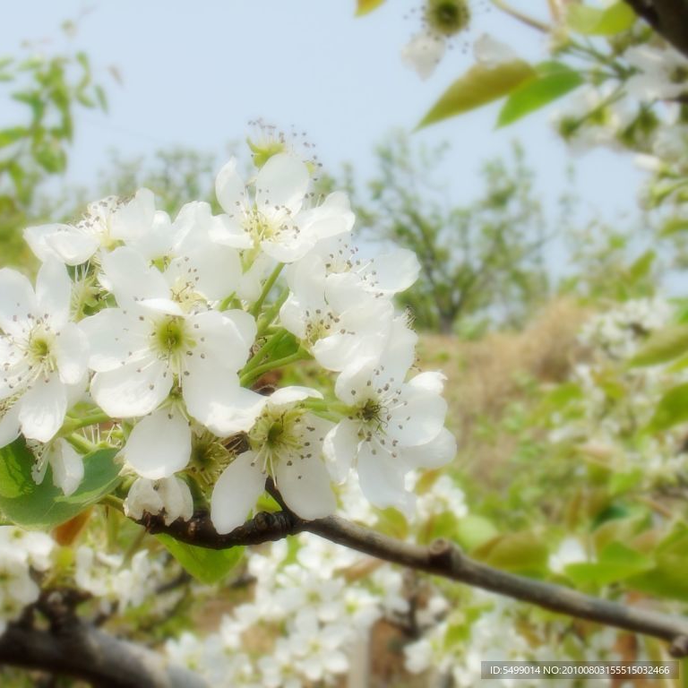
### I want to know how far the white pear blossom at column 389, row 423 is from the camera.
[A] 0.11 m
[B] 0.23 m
[B]

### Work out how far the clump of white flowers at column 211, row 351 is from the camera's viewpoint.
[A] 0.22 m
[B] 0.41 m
[A]

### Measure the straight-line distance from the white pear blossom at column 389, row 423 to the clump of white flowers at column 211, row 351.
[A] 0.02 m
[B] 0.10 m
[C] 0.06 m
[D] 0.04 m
[D]

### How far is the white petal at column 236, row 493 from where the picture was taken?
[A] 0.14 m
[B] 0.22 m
[B]

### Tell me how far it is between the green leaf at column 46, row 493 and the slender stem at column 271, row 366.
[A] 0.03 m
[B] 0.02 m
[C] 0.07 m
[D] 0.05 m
[D]

